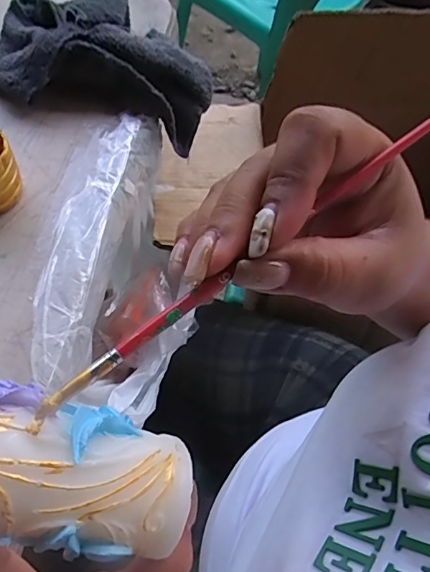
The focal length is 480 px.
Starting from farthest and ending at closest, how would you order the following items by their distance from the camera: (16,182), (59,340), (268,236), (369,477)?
(16,182)
(59,340)
(369,477)
(268,236)

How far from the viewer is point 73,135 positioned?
0.445 m

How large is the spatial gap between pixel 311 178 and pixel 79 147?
330 mm

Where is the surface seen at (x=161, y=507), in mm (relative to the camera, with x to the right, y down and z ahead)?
(-19, 79, 162)

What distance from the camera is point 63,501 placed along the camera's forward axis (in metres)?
0.144

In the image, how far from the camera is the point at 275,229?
15.9 cm

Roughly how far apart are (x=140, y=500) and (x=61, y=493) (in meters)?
0.028

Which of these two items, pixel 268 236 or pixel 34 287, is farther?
pixel 34 287

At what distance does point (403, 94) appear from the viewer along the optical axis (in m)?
0.660

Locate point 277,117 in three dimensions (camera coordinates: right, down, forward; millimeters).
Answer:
(80, -222, 680)

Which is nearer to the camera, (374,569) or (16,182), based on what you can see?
(374,569)

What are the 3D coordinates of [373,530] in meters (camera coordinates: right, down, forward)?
(0.071, 0.111, 0.214)

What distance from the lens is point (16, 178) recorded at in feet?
1.291

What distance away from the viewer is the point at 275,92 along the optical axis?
2.138 ft

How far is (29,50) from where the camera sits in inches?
17.37

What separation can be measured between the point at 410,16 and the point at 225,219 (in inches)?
20.38

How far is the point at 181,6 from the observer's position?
124.6cm

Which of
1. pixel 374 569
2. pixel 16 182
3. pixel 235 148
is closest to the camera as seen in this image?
pixel 374 569

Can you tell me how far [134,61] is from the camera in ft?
1.481

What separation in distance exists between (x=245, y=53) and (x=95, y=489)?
1773 mm

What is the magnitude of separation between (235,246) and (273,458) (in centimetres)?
25.9

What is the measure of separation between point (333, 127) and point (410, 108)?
584 mm

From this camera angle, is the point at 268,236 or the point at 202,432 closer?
the point at 268,236
